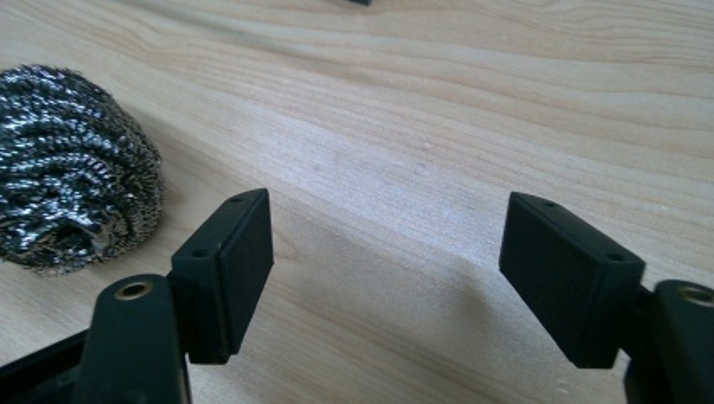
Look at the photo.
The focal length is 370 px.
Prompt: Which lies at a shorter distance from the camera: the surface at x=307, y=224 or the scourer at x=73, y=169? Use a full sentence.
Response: Between the surface at x=307, y=224 and the scourer at x=73, y=169, the one that comes first in depth is the scourer at x=73, y=169.

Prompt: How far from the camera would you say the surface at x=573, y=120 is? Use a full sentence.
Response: From where the picture was taken, the surface at x=573, y=120 is about 13.7 cm away.

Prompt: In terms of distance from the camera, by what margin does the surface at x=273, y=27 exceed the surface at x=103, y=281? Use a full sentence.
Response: Taking the surface at x=103, y=281 as the reference, the surface at x=273, y=27 is farther away by 4.7 cm.

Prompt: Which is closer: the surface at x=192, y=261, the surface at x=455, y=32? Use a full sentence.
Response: Weighing the surface at x=192, y=261 against the surface at x=455, y=32 for camera distance, the nearer is the surface at x=192, y=261.

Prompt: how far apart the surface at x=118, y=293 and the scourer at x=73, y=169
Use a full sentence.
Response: The 3D distance between the surface at x=118, y=293 and the scourer at x=73, y=169 comes to 4.8 cm.

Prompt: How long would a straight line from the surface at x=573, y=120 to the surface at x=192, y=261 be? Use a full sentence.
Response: The surface at x=573, y=120 and the surface at x=192, y=261 sit about 13.8 cm from each other.

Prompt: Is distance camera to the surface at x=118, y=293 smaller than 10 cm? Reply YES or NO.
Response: YES

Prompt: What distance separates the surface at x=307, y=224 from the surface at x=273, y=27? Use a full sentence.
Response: Between the surface at x=307, y=224 and the surface at x=273, y=27, the distance is 9.8 cm.

